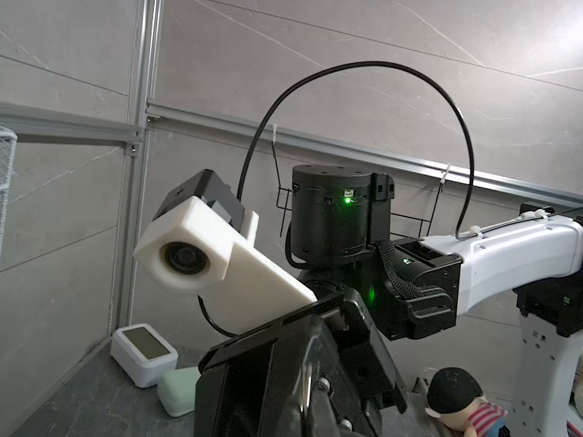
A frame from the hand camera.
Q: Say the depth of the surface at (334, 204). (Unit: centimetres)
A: roughly 21.6 cm
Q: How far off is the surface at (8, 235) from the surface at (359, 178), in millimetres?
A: roughly 487 mm
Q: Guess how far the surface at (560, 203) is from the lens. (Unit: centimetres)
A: roughly 69.3 cm
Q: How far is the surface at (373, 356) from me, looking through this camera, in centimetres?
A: roughly 16.2 cm
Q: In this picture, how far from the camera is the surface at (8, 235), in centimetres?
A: roughly 45.9 cm
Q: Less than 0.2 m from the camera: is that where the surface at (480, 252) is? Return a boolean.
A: false
